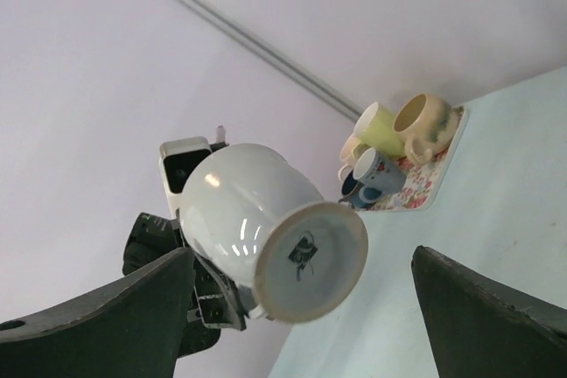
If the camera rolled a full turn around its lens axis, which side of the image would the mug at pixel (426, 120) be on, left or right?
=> right
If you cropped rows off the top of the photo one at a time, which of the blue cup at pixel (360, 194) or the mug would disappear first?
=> the mug
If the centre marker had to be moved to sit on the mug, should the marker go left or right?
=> right
